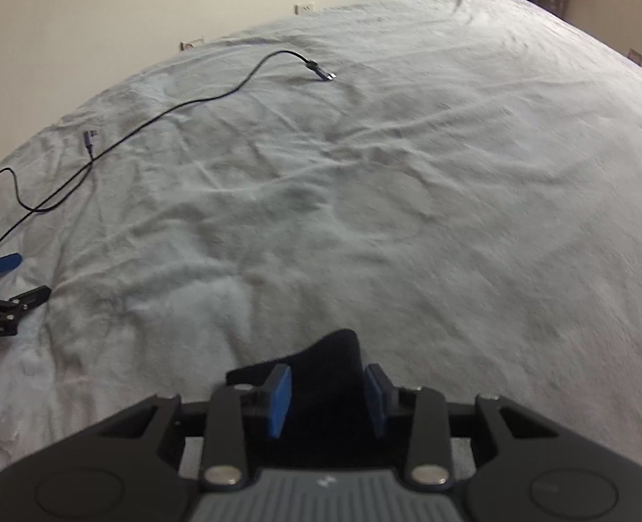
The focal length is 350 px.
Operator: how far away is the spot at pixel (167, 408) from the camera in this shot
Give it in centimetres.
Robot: 8.4 centimetres
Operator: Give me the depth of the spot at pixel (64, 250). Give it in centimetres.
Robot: 31.9 centimetres
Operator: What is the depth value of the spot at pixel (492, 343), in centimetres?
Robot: 21.3 centimetres
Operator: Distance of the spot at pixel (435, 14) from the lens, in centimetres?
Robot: 68.1 centimetres
